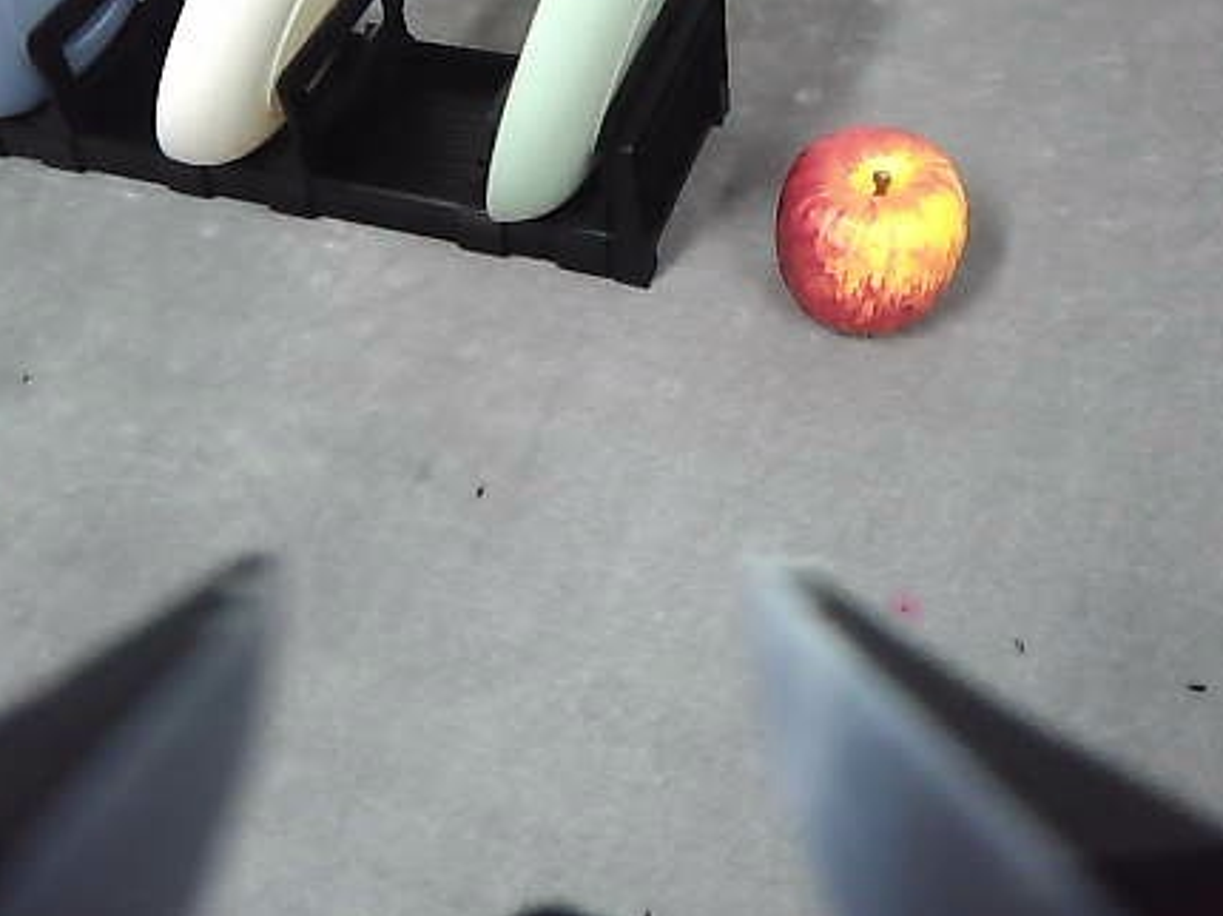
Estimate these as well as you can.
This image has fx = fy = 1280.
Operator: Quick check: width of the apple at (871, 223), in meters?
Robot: 0.067 meters
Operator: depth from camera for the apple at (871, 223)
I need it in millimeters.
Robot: 460 millimeters
